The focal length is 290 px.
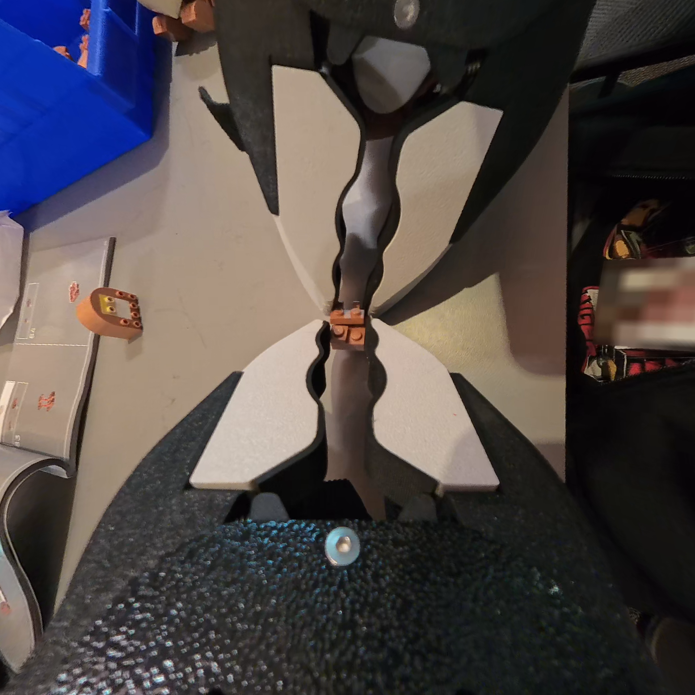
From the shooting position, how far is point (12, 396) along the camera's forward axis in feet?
0.875

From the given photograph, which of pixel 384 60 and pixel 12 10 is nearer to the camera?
pixel 384 60

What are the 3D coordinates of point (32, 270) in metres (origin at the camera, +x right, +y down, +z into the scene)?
(-0.313, -0.076, 0.289)

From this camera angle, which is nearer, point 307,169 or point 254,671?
point 254,671

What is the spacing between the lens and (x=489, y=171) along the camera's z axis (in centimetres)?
9.4

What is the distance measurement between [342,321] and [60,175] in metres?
0.338

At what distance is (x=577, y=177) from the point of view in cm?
23.4

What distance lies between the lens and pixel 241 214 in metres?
0.201

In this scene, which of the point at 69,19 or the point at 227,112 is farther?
the point at 69,19

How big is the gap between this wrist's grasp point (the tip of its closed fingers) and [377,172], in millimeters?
94

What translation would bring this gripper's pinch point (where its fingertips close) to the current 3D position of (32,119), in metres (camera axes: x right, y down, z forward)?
(-0.235, -0.160, 0.076)

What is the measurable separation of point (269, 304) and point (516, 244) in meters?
0.137

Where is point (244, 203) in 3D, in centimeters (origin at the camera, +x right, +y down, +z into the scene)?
(-7.1, -9.9, 20.1)

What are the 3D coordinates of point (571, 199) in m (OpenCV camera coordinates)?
(0.197, -0.130, 0.257)

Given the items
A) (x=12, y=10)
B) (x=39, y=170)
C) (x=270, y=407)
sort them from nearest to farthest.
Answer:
(x=270, y=407)
(x=39, y=170)
(x=12, y=10)

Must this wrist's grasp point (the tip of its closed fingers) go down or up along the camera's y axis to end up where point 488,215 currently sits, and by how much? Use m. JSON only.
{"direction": "up", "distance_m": 0.053}

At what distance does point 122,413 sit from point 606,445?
0.345 meters

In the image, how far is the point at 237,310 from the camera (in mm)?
190

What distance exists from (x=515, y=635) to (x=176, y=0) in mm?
376

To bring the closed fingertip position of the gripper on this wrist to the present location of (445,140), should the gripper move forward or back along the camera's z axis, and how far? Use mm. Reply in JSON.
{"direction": "back", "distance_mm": 54}

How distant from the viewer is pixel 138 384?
0.214 metres

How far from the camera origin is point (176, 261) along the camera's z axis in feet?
0.717

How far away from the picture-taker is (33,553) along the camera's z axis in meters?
0.230

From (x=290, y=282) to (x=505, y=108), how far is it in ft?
0.418

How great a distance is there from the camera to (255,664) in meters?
0.038

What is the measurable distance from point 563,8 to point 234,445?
131 millimetres

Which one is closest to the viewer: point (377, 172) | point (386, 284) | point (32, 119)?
point (386, 284)
